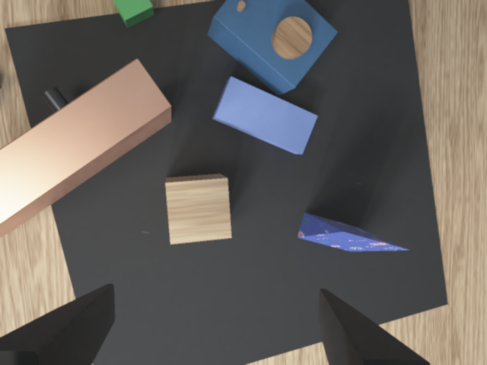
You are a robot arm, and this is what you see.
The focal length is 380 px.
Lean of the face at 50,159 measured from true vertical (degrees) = 90
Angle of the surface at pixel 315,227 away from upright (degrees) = 0
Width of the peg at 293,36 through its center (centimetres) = 2.4
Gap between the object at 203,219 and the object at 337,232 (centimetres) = 6.0
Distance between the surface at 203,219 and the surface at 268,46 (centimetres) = 11.8
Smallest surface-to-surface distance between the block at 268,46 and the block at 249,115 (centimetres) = 0.5
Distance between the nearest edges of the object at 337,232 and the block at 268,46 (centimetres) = 9.3
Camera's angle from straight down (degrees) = 12
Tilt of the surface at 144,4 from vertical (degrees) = 89
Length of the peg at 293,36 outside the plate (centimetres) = 0.9
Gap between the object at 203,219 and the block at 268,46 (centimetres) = 7.3
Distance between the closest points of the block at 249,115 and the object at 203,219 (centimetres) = 3.6
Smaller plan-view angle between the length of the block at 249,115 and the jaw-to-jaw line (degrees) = 21
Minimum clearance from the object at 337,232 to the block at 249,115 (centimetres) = 4.7
